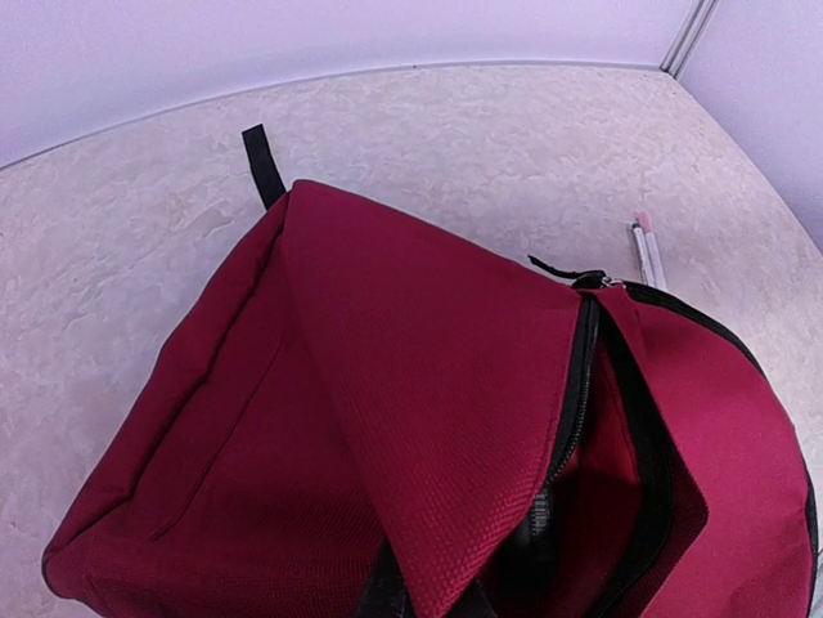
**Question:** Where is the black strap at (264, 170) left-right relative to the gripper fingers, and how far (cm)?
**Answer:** left: 14.2

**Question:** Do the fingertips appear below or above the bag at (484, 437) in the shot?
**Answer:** below

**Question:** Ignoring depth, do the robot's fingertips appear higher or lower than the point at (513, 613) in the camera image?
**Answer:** higher

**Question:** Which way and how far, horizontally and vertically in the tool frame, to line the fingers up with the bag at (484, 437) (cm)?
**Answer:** right: 1.4; up: 2.1

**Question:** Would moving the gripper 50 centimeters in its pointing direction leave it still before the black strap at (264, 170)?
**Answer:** no

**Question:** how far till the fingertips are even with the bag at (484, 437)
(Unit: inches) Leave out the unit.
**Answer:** 0.4

